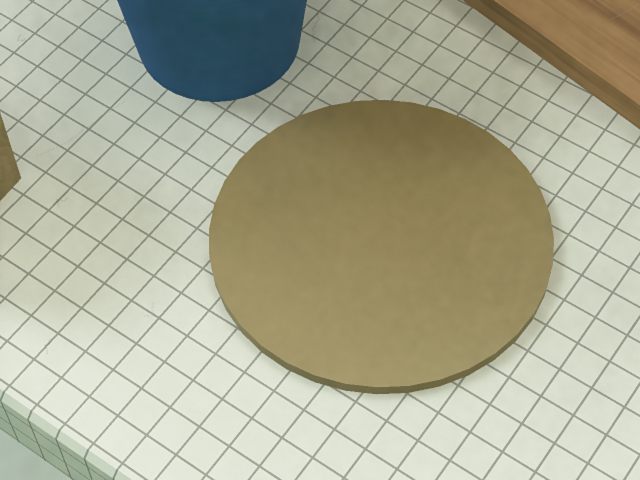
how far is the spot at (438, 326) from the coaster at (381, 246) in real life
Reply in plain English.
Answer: The direct distance between the coaster at (381, 246) and the spot at (438, 326) works out to 30 mm.
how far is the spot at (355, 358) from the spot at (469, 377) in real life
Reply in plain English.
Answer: The direct distance between the spot at (469, 377) and the spot at (355, 358) works out to 31 mm.
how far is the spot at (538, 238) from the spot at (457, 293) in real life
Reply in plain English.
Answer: The direct distance between the spot at (457, 293) and the spot at (538, 238) works out to 30 mm.
